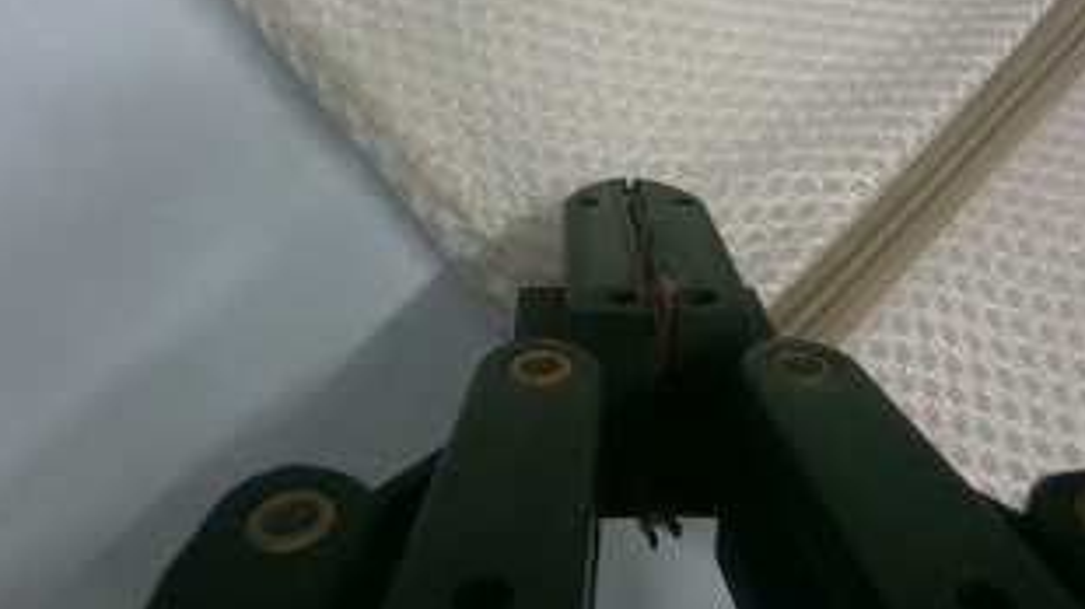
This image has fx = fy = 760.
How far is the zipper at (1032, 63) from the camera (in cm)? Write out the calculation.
Actual size: about 1.1 cm
Edge pixels: (1016, 49), (1063, 90)
Size in pixels = sqrt((1063 - 1016)^2 + (90 - 49)^2) = 62 px
Depth = focal length * actual size / size in pixels = 760 * 1.1 / 62 = 13.5 cm
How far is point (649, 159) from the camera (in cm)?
11.7
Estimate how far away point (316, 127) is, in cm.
10.9
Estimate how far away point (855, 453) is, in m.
0.058
